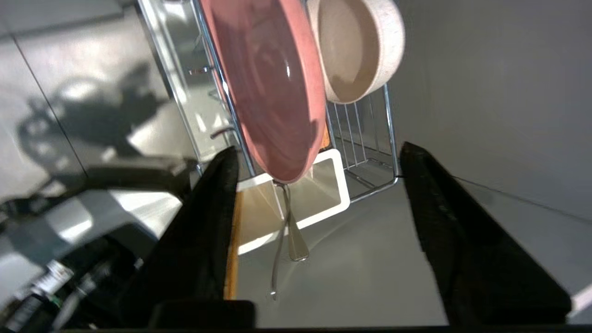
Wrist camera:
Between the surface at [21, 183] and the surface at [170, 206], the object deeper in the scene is the surface at [21, 183].
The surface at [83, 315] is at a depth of 24.3in.
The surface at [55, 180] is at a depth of 29.3in.
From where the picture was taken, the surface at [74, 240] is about 22.3in away.
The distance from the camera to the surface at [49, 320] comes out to 23.2in.
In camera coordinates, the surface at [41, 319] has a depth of 22.9in.
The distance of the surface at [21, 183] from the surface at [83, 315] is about 14.2in.
